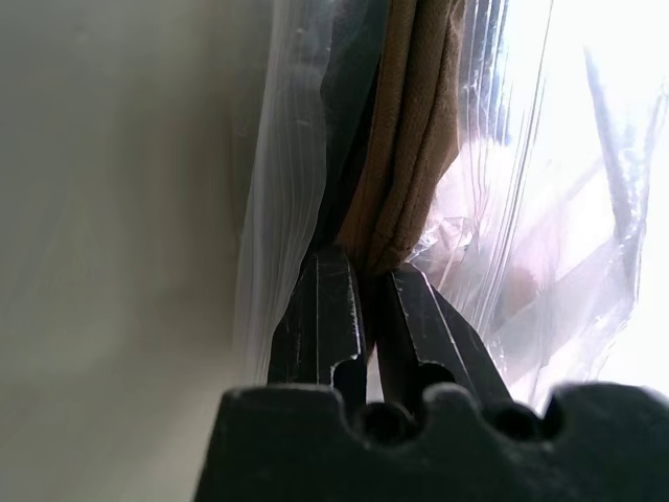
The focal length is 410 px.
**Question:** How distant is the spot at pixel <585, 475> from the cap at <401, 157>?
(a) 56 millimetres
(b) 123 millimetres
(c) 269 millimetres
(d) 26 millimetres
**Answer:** a

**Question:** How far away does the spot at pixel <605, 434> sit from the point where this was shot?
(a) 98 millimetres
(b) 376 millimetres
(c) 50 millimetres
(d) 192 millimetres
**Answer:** c

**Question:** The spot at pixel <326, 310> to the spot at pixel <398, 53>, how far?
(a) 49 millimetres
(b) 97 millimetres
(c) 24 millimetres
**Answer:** a

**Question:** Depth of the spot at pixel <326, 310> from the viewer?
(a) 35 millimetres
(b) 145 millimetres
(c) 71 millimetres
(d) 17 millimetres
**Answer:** c

